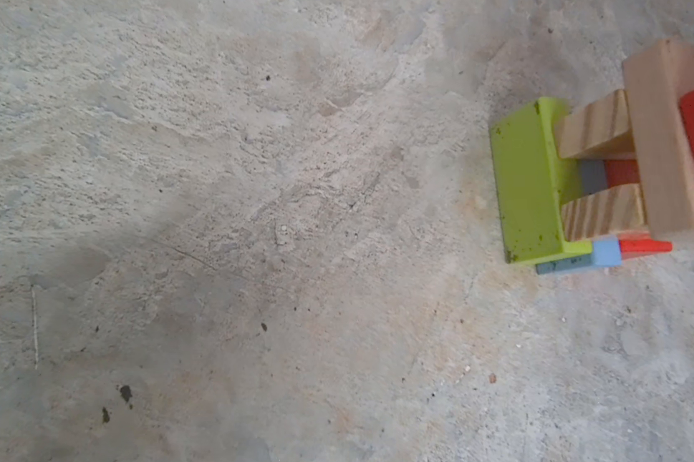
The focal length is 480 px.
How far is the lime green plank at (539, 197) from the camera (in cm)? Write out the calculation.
Real size ≈ 6.1 cm
Edge pixels: (524, 107), (550, 261)
Size in the image = √((550 − 524)² + (261 − 107)²) = 156 px
Depth = focal length × real size ÷ size in the image = 480 × 6.1 ÷ 156 = 18.8 cm
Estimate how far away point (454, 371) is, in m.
0.192
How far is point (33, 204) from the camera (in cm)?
15.8
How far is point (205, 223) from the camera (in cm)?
17.3
